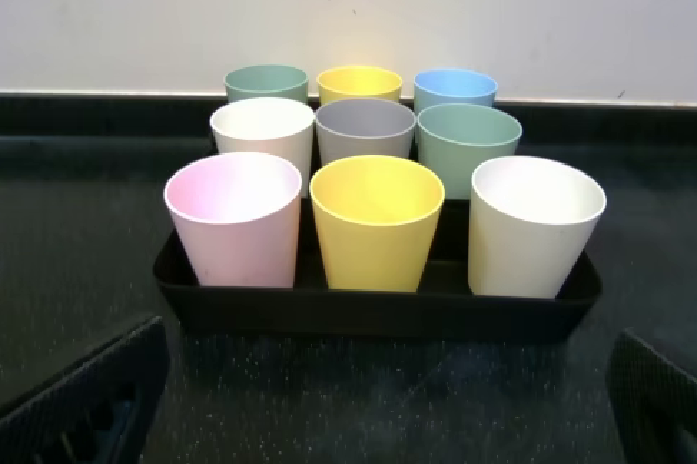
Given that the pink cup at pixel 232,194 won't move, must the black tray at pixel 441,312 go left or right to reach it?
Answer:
left
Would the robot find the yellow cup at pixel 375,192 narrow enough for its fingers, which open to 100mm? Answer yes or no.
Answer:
Yes.
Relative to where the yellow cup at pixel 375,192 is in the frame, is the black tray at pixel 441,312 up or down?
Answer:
down
